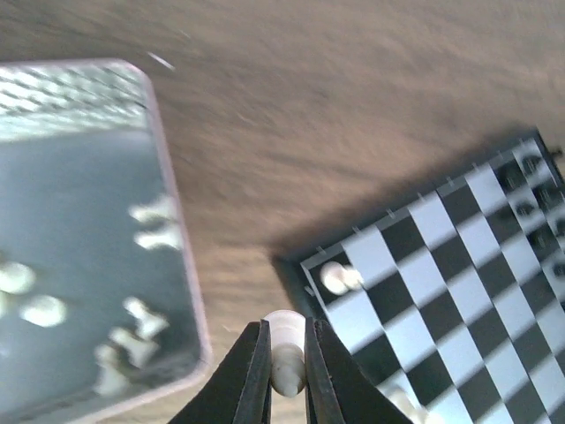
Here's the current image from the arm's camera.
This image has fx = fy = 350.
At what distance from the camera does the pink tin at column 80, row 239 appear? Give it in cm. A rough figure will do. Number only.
20
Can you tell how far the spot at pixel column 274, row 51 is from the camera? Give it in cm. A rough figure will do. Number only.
27
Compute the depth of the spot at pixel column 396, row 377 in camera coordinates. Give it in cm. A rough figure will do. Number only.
23
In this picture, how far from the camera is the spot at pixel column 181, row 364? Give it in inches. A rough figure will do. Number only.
8
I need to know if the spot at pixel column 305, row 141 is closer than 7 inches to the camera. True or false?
False.
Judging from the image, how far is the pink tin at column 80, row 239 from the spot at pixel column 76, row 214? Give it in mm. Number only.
16
